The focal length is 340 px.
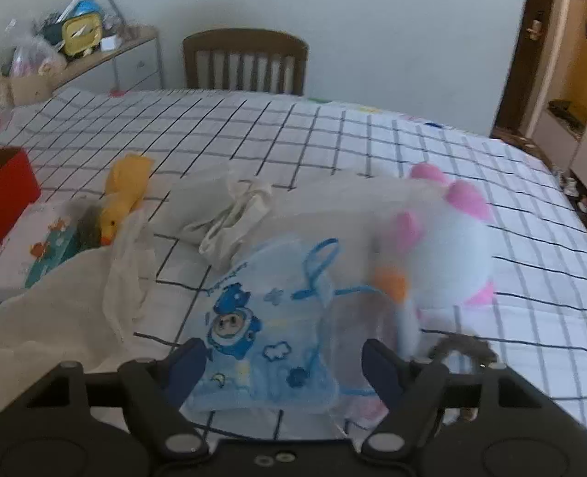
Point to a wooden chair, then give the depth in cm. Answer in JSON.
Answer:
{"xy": [246, 62], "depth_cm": 107.2}

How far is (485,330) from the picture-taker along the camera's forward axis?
0.734 ft

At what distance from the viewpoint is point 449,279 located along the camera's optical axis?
0.611 ft

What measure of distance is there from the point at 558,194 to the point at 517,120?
277.4 cm

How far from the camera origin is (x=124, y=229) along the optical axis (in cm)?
24.1

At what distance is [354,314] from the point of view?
181 millimetres

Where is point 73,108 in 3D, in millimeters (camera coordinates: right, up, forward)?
(-403, 250, 507)

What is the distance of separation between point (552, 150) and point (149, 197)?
292.2 cm

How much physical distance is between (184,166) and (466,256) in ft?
0.991

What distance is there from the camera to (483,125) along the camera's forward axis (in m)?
1.138

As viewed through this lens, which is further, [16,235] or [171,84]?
[171,84]

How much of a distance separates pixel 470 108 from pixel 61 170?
1.278m

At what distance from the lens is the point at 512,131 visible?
8.121 ft

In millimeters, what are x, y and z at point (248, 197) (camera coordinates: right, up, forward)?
(-34, 31, 260)

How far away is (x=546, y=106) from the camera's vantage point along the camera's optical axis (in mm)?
2172

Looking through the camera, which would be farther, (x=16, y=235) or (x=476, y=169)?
(x=476, y=169)

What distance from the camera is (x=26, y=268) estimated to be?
213 mm

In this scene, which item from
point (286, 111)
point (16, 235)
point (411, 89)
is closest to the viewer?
point (16, 235)

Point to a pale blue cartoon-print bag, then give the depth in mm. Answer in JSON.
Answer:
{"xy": [262, 319], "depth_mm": 185}
